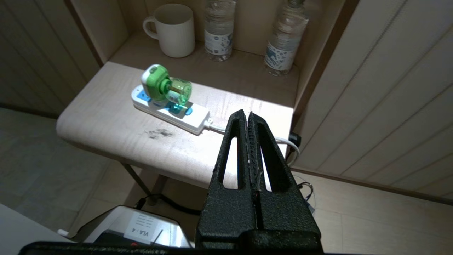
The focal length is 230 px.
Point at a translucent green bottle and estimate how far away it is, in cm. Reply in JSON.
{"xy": [164, 87], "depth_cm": 41.1}
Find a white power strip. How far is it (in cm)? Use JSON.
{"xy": [189, 119], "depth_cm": 44.7}
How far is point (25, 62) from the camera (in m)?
0.84
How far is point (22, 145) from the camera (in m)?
1.21
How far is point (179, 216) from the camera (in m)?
1.08
